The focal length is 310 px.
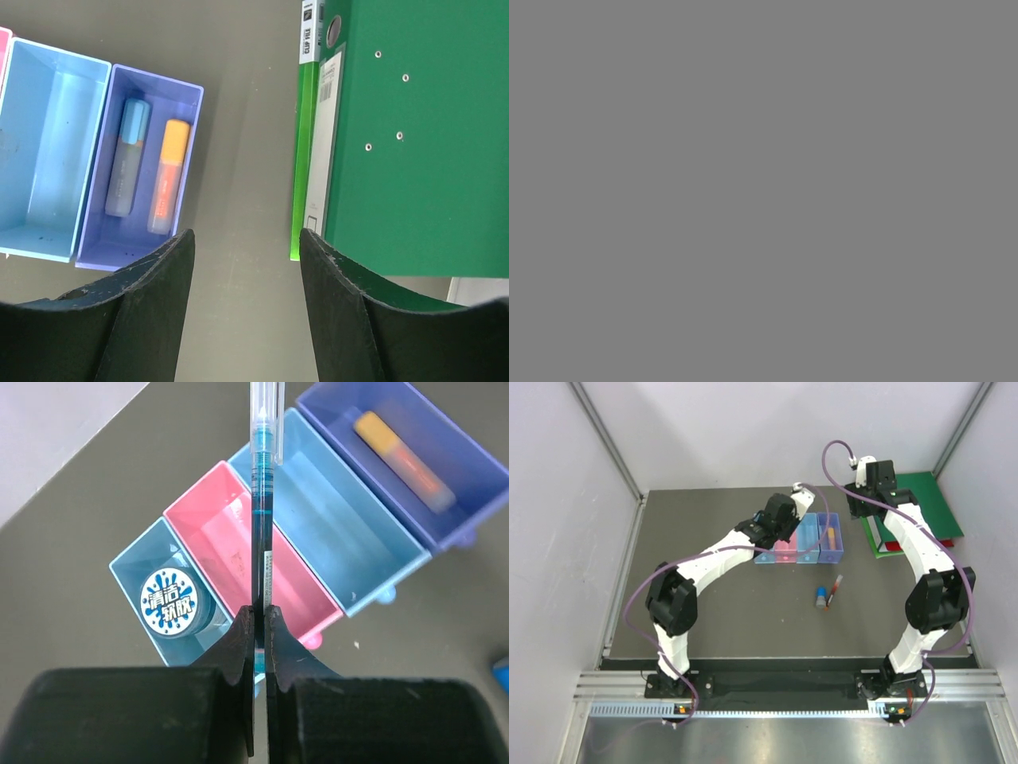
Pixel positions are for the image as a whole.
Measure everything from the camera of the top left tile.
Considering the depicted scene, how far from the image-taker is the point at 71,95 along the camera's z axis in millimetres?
312

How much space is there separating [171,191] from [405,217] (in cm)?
23.1

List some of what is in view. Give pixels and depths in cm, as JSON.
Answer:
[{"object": "green binder", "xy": [398, 159], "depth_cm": 28.6}, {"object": "orange highlighter", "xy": [167, 175], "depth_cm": 31.9}, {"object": "purple bin", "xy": [104, 243], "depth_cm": 32.4}, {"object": "light-blue marker", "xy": [127, 167], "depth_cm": 31.9}]

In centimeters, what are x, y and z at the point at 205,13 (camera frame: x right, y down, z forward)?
(-5.3, -19.3, 33.2)

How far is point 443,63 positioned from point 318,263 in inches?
11.19

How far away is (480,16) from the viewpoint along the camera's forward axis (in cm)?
30.1

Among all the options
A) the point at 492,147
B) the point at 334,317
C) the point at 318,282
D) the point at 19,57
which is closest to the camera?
the point at 334,317

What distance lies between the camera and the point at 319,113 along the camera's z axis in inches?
12.48

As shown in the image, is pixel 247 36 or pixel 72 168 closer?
pixel 72 168

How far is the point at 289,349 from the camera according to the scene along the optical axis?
37.0 centimetres

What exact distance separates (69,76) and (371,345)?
35.6cm

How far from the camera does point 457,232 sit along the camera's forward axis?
30.6 cm

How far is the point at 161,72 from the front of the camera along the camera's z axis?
0.33m

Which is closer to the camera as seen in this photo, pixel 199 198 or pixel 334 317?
pixel 334 317

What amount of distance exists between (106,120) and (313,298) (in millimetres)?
227

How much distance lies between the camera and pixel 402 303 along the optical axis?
65 mm

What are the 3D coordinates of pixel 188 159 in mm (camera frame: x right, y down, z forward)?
(-59, -30, 276)

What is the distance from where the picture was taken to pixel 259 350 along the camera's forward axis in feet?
1.20
